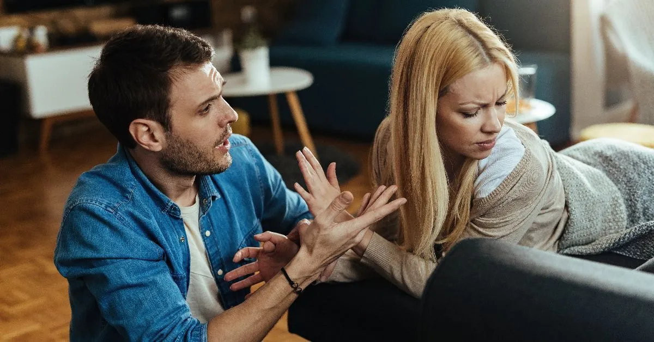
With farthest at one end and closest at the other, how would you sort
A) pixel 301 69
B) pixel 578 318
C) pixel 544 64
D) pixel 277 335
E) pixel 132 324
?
pixel 301 69 → pixel 544 64 → pixel 277 335 → pixel 132 324 → pixel 578 318

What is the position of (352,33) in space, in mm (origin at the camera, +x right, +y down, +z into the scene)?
(182, -968, 5199)

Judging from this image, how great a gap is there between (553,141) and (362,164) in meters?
1.08

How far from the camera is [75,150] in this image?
15.6 ft

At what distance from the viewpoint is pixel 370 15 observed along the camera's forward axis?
199 inches

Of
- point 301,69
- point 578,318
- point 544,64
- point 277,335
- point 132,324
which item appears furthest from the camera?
point 301,69

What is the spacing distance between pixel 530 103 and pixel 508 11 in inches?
59.3

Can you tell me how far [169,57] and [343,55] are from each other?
3295mm

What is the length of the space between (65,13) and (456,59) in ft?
14.2

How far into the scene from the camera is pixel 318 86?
4688mm

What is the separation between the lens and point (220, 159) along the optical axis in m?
1.44

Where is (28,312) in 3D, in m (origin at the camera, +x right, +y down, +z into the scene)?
(-1.03, 0.49, 2.54)

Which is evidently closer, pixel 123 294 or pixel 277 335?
pixel 123 294

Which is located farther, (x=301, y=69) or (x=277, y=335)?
(x=301, y=69)

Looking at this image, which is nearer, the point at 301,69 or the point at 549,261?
the point at 549,261

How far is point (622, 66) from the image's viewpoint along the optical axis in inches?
161

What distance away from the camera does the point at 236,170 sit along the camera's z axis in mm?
1606

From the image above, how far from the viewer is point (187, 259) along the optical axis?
1462 mm

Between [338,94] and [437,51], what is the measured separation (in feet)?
10.7

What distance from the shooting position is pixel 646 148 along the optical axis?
170 cm

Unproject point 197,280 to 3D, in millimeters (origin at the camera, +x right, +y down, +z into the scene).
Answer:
(-267, 224, 1518)

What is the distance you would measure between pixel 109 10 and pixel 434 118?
14.5ft

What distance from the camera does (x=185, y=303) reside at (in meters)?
1.33
